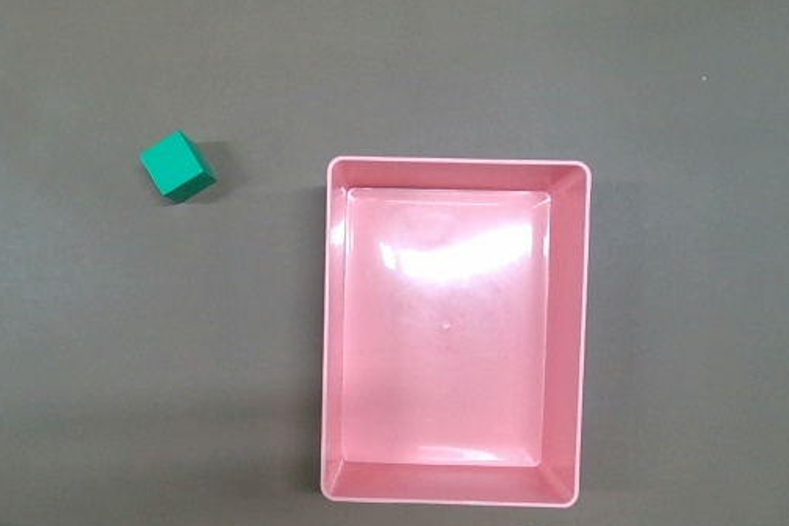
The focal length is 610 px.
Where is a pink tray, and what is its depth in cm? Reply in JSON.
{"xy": [457, 257], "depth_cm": 65.6}
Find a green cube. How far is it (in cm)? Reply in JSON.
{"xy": [179, 171], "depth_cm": 61.0}
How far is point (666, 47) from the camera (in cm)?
64.0
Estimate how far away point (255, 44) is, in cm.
65.1
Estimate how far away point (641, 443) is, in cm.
65.9
